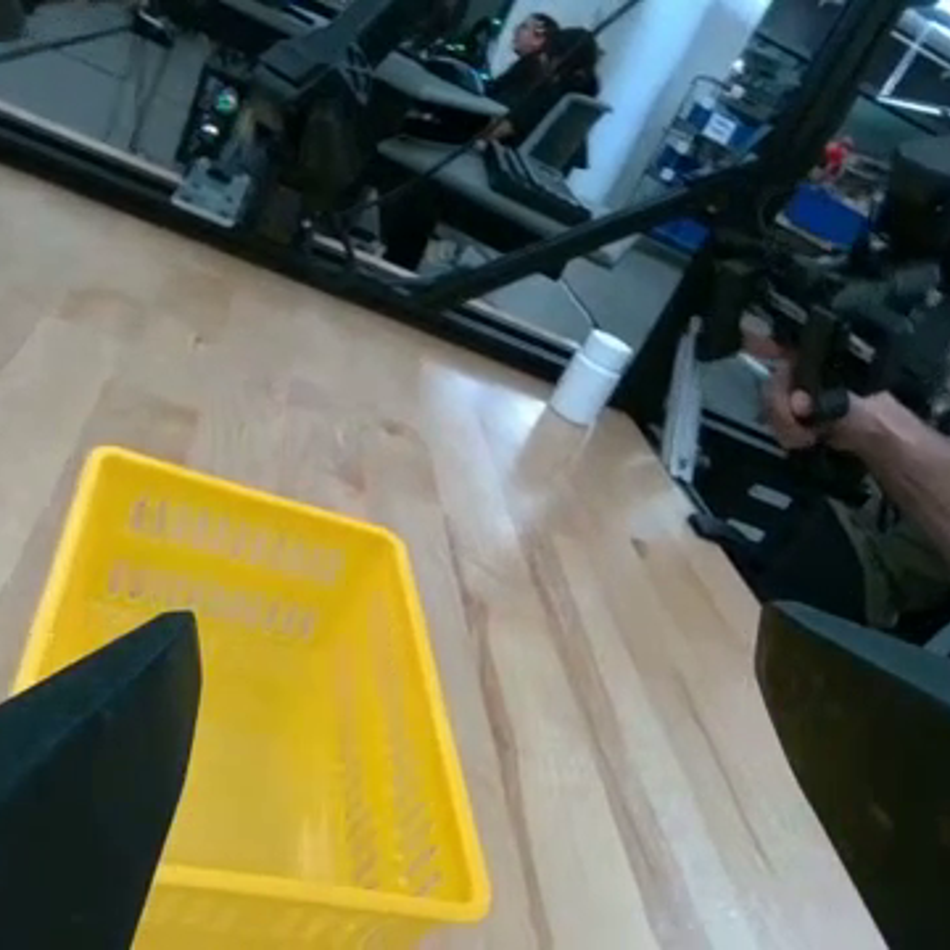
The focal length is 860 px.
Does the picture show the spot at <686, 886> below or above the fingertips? In the picture, the spot at <686, 886> is below the fingertips.
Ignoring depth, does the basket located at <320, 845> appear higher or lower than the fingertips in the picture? The basket located at <320, 845> is lower in the picture.
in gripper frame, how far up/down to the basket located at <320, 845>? The gripper should go 5.4 in down.
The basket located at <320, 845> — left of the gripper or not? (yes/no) yes
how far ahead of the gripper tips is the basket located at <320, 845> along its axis It's 4.3 in.
